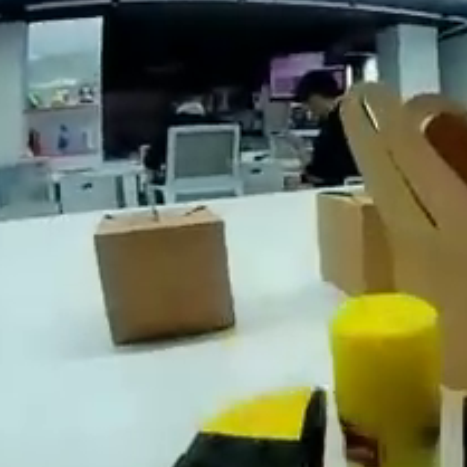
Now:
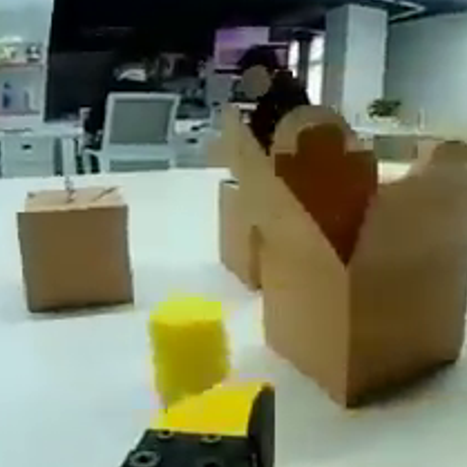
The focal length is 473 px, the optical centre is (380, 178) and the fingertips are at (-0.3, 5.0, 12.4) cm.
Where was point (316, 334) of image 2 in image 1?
out of view
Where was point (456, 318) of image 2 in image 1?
out of view
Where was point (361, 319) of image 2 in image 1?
out of view
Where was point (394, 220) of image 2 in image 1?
out of view
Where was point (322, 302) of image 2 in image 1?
out of view
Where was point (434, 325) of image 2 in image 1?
out of view
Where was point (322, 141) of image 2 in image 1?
[450, 132]
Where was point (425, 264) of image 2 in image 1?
out of view
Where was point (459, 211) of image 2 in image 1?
out of view
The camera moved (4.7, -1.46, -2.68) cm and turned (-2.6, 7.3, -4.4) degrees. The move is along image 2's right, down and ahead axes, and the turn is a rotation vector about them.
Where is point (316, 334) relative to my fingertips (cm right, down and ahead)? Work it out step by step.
Same point in image 1: out of view, so can't triangulate
Estimated depth ≈ 25.1 cm
Right of the camera ≈ -3.6 cm
Down from the camera ≈ 8.6 cm
Offset = (right, down, depth) - fingertips = (-3.6, 8.6, 25.1) - (-0.3, 5.0, 12.4) = (-3.3, 3.6, 12.7) cm
Is that point where the fingertips would close? no
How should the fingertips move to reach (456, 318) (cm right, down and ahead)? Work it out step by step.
Same point in image 1: out of view, so can't triangulate
Estimated depth ≈ 28.1 cm
Right of the camera ≈ 4.7 cm
Down from the camera ≈ 8.6 cm
Offset = (right, down, depth) - fingertips = (4.7, 8.6, 28.1) - (-0.3, 5.0, 12.4) = (5.0, 3.6, 15.7) cm
Is that point where the fingertips would close? no
